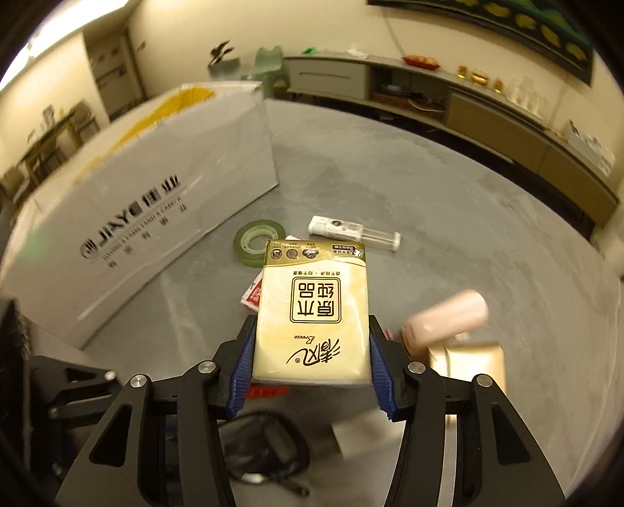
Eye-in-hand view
Compute the depth of the gold box seen at (467, 359) in camera coordinates. A rough figure will do. Answer: approximately 4 inches
Would you say the white tube seen at (352, 232) lies more than 3.4 inches from where the camera is? Yes or no? Answer: yes
distance the pink cylinder seen at (448, 316) and the white cardboard box seen at (148, 195)
A rough figure will do. Answer: approximately 9 inches
